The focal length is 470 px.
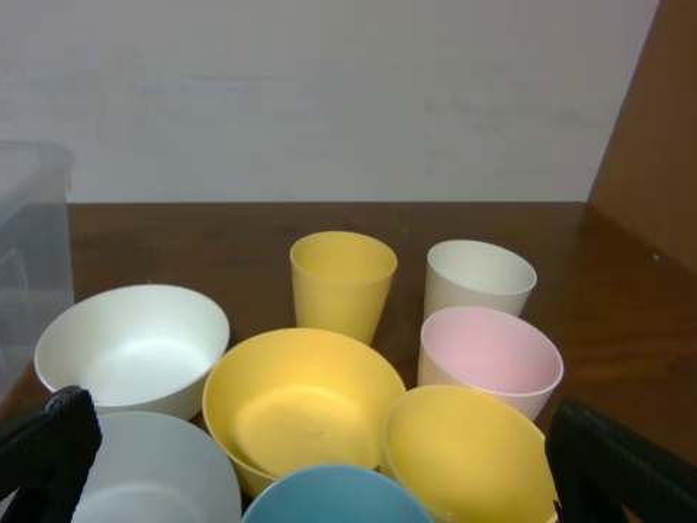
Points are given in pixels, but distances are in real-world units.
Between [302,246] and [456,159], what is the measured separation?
377mm

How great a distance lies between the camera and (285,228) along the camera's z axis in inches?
22.09

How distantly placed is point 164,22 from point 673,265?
2.112 feet

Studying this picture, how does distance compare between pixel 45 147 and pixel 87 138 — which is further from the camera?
pixel 87 138

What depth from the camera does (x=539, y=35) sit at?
0.599m

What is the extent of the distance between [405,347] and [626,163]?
0.475 metres

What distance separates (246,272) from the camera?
46.7 cm

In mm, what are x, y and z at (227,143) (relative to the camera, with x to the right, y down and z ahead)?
(-150, -146, 572)

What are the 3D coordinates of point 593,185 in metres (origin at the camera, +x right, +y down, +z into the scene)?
(0.362, -0.114, 0.724)

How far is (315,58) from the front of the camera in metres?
0.549

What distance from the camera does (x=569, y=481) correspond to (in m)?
0.089

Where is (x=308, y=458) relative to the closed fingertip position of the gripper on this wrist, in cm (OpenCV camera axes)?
(-1.8, 8.7, 19.5)

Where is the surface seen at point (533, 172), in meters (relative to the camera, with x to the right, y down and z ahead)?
(0.264, -0.128, 0.693)

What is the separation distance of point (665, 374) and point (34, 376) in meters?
0.490

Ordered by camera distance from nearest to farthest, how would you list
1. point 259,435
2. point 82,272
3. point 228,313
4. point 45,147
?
point 259,435, point 45,147, point 228,313, point 82,272

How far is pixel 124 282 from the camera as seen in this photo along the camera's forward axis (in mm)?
430

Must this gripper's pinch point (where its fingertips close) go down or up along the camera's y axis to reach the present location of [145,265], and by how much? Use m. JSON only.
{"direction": "up", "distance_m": 0.031}

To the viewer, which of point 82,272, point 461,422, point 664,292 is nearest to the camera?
point 461,422

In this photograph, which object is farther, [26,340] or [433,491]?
[26,340]

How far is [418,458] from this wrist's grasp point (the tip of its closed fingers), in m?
0.171

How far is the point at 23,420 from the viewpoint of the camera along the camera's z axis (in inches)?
3.06

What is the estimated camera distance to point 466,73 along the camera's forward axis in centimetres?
60.1

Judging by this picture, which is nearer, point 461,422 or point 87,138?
point 461,422

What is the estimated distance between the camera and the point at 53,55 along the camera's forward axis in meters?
0.483

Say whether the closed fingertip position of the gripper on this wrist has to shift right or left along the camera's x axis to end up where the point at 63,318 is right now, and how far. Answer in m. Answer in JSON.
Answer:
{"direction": "left", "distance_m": 0.180}

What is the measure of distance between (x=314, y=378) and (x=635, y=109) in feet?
1.940

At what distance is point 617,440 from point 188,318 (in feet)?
1.040
